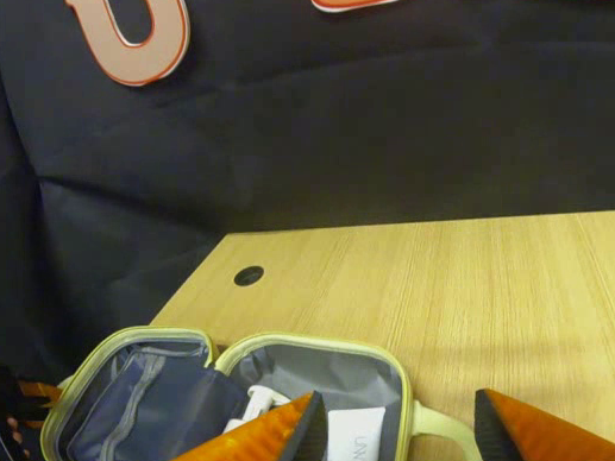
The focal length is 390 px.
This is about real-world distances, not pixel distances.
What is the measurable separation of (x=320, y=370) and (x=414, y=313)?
15.2 centimetres

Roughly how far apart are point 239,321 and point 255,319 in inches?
0.98

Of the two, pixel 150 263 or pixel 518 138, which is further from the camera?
pixel 150 263

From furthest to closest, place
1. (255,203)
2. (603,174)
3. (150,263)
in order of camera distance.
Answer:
(150,263), (255,203), (603,174)

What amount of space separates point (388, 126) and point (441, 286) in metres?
0.246

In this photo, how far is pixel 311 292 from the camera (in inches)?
21.57

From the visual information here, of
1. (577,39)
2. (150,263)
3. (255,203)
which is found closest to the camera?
(577,39)

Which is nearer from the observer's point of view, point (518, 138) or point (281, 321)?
point (518, 138)

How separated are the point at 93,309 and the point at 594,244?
0.954 metres

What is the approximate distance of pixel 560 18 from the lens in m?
0.297

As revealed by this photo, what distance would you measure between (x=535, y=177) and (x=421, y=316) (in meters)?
0.271

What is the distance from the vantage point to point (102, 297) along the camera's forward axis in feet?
2.518

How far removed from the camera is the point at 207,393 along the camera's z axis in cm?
34.2

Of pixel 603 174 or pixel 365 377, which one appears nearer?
pixel 365 377

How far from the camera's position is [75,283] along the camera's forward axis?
2.411 ft

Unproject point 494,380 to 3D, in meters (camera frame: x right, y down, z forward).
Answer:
(0.180, 0.168, 0.329)

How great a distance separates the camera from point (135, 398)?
1.221ft

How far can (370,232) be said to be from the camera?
0.636 metres

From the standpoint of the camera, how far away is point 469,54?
0.373 meters

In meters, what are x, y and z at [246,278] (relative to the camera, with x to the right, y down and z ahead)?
(-0.100, 0.086, 0.631)

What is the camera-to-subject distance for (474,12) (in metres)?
0.332

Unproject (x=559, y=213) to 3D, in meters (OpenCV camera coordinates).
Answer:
(0.375, -0.037, 0.504)

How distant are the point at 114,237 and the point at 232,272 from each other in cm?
27.4
